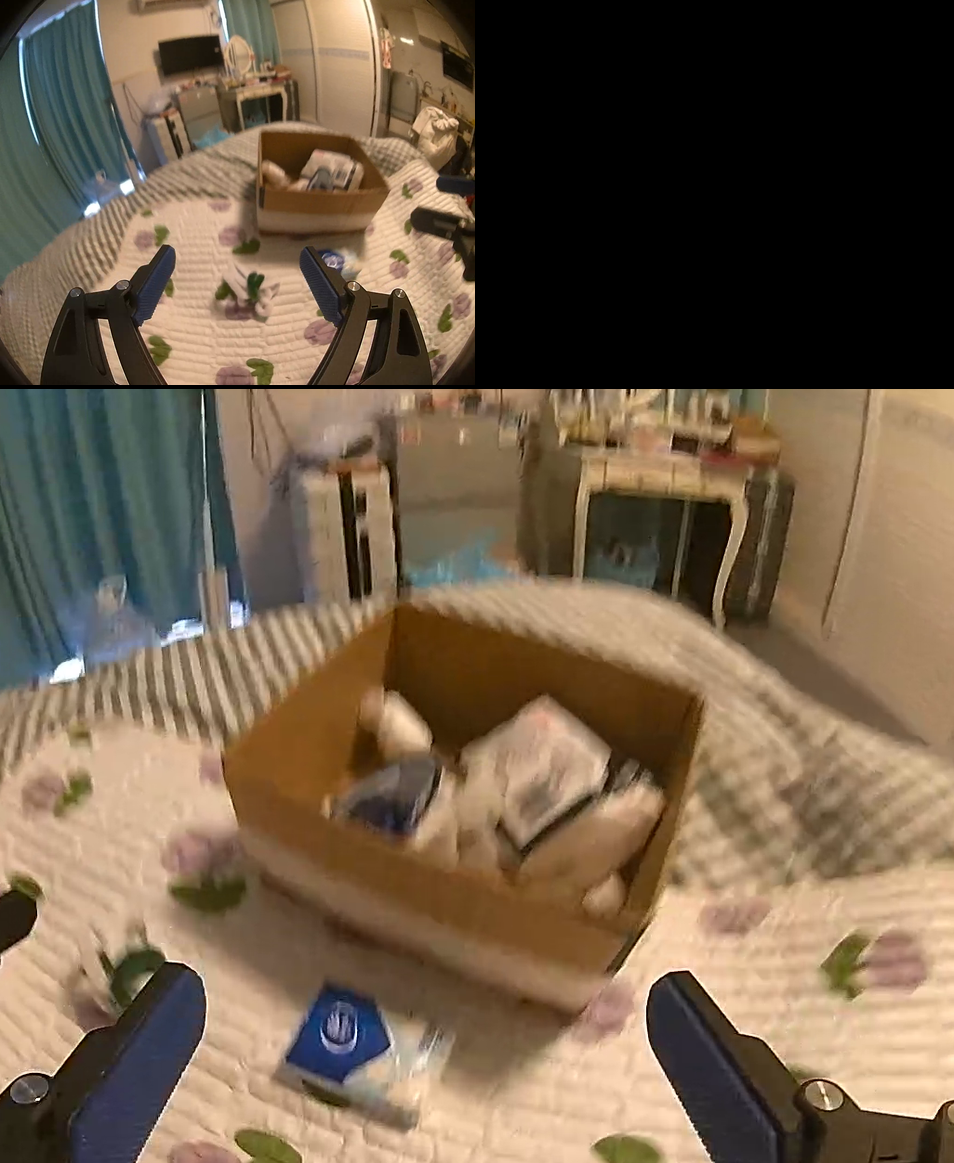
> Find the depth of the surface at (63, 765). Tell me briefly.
Maybe 374mm.
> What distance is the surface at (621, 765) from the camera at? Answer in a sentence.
The depth is 306mm.
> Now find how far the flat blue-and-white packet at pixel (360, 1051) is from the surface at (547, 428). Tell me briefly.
About 2096mm apart.
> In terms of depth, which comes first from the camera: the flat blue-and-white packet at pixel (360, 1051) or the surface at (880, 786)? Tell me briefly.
Going with the flat blue-and-white packet at pixel (360, 1051).
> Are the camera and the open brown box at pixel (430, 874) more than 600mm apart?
no
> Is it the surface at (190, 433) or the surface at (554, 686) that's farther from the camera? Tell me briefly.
the surface at (190, 433)
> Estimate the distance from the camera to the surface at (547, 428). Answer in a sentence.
The depth is 1788mm.
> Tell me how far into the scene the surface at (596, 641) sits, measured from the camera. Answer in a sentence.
I'd say 558mm.
